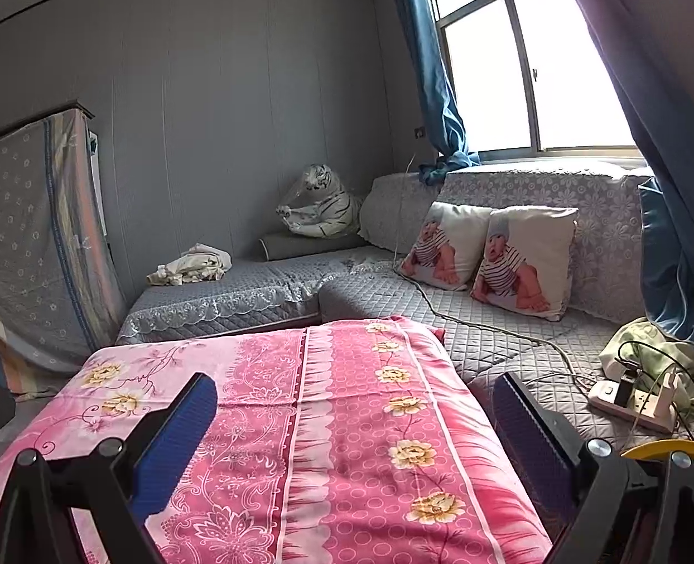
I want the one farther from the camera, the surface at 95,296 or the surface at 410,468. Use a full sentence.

Of the surface at 95,296 and the surface at 410,468, the one farther from the camera is the surface at 95,296.

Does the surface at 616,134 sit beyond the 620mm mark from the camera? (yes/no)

yes

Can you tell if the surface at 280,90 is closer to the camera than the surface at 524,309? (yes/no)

no

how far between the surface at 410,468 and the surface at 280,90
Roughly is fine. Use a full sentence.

A string stretched from the surface at 410,468 to the surface at 280,90 would measure 2575mm.

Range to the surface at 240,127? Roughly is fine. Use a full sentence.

In this image, the depth of the surface at 240,127 is roughly 2197mm.

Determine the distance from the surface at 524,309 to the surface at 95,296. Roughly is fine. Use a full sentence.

As the crow flies, the surface at 524,309 to the surface at 95,296 is 2092mm.

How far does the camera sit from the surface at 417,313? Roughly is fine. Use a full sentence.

The z-distance from the camera to the surface at 417,313 is 1067mm.

